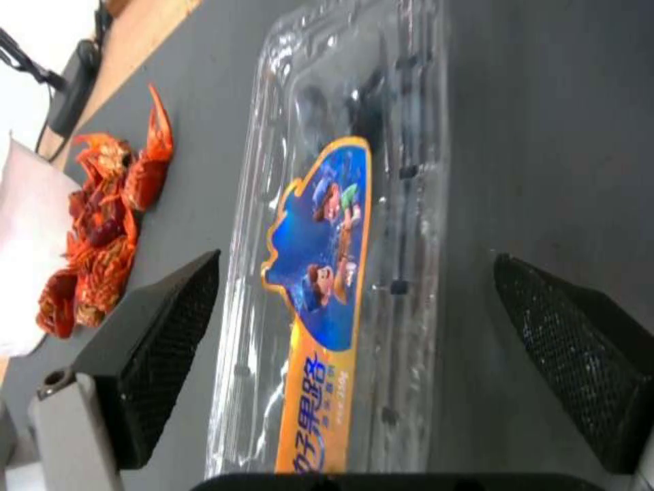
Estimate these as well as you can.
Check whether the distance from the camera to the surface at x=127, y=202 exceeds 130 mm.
Yes
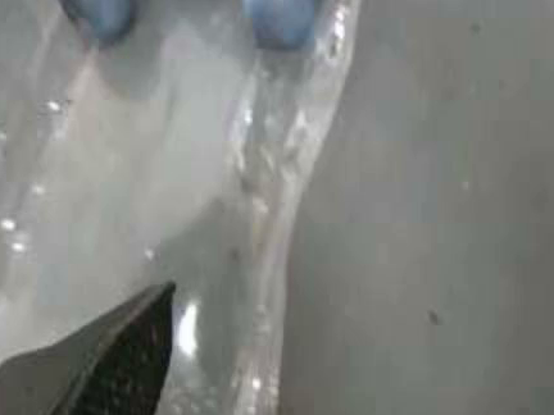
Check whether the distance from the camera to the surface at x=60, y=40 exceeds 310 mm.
No
